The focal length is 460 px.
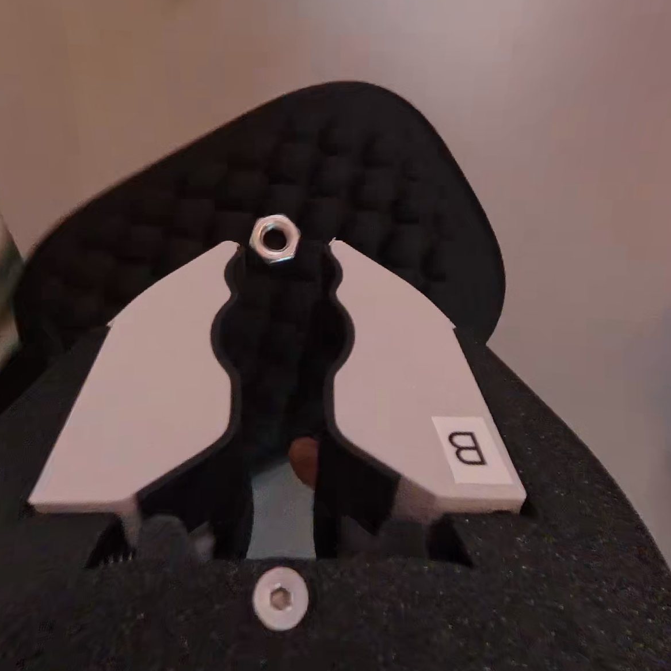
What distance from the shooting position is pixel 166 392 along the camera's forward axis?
7.8 centimetres

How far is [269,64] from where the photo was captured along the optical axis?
0.588 feet

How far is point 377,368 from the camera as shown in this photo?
8.7cm

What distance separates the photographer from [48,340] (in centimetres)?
16.8

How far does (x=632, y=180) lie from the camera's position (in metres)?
0.184

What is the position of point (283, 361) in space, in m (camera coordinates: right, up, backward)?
(-0.021, -0.008, -0.169)

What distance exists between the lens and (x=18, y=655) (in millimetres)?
47

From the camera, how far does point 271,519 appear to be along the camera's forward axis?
0.194 meters

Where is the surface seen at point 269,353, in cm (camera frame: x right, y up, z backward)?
(-2.6, -0.5, -16.9)

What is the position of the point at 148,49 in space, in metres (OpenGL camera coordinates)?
(-0.083, 0.124, -0.178)

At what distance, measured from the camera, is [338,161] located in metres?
0.163

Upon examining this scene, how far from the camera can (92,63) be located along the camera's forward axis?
17.9cm

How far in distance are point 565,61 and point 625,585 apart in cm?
18.8
